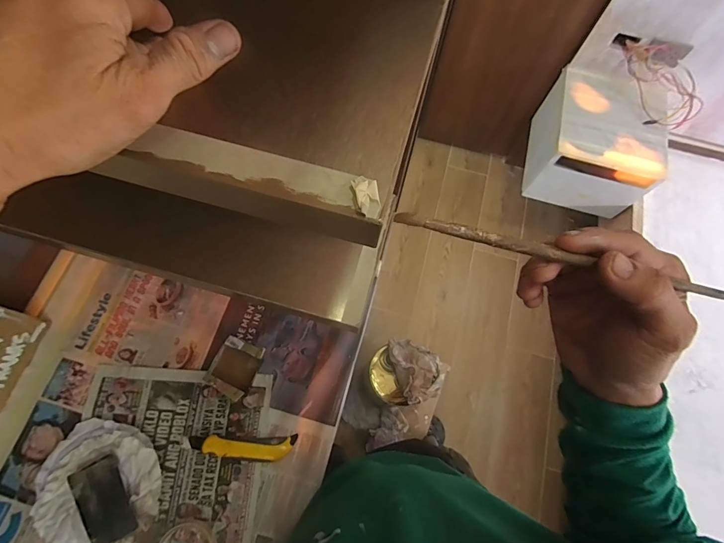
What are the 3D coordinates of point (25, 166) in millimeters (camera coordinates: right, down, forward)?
(-130, -40, 146)

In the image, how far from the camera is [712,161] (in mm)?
1379

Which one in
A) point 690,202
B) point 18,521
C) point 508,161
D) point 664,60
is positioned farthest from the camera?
point 508,161

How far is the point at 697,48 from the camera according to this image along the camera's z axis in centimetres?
111.6

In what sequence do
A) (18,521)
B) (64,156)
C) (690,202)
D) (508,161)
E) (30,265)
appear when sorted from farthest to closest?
(508,161)
(690,202)
(30,265)
(18,521)
(64,156)

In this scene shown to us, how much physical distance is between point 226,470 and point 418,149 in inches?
60.55

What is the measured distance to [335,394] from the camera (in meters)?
0.668

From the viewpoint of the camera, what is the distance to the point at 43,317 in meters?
0.677

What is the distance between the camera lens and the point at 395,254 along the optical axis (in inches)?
64.62

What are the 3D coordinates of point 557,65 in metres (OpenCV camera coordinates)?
(0.665, -0.701, 1.283)

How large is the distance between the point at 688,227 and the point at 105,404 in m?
1.769

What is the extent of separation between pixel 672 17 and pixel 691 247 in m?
0.738

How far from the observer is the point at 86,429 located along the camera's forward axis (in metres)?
0.614

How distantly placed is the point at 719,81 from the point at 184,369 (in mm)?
1709

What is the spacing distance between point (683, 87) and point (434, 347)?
1154 millimetres

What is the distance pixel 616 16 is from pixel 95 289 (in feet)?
5.009

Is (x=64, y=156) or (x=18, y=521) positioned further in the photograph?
(x=18, y=521)

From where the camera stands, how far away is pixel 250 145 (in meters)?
0.222

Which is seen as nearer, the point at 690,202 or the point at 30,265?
the point at 30,265

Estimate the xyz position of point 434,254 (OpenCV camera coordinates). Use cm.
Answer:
(31.7, -7.3, 165.1)

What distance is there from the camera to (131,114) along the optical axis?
0.159 m

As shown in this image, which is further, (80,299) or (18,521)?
(80,299)

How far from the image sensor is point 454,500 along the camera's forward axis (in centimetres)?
41.0
